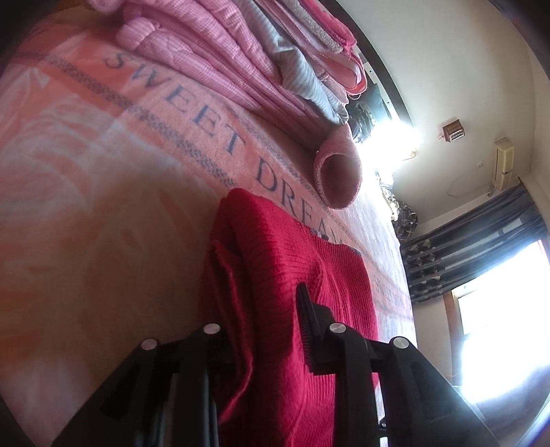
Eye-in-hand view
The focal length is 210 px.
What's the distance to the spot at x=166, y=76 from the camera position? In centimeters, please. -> 14.8 centimeters
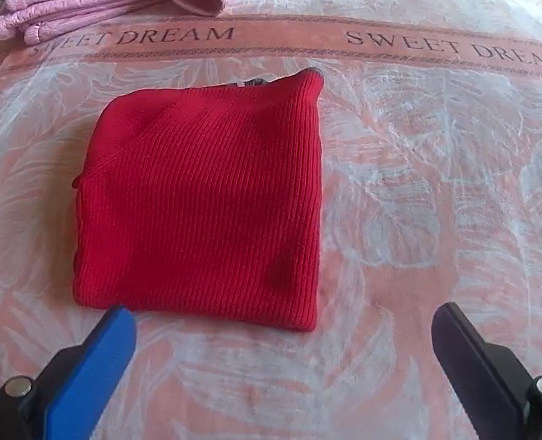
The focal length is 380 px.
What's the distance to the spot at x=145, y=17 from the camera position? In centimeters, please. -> 59.8 centimeters
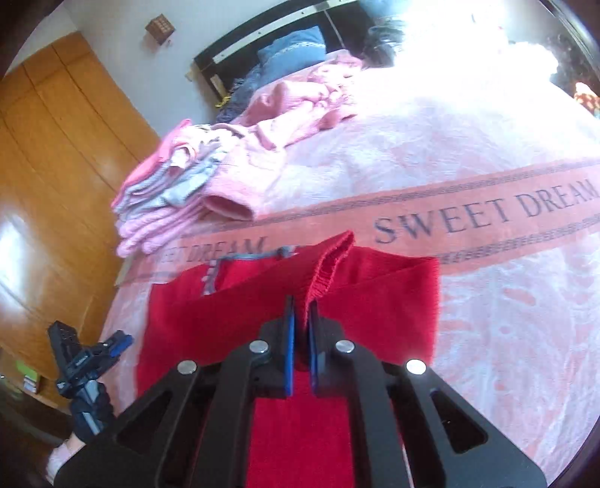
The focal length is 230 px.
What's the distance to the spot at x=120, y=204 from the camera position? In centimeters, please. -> 51.6 centimeters
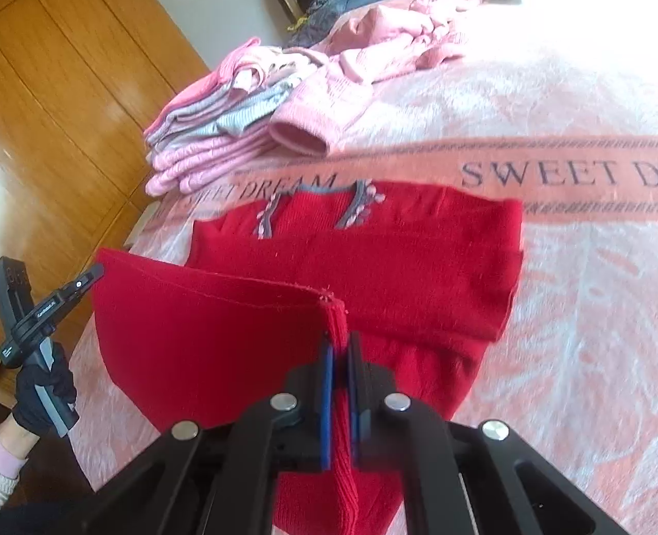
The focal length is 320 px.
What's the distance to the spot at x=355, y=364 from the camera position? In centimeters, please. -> 9.6 centimeters
